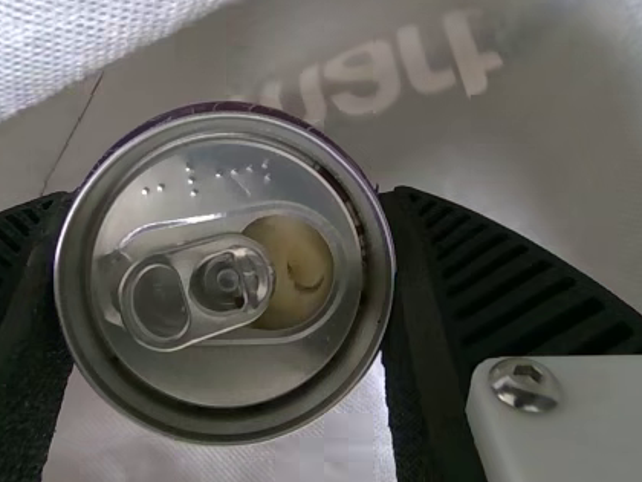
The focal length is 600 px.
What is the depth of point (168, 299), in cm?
9.4
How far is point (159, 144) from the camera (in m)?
0.10
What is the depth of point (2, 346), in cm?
7.8
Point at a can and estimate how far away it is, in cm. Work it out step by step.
Position in the image: (205, 371)
Endpoints: (162, 432), (288, 117)
Span in pixels = sqrt((288 - 162)^2 + (432 - 117)^2) = 339 px
Physical span: about 5.4 cm
Depth = focal length * physical span / span in pixels = 600 * 5.4 / 339 = 9.6 cm
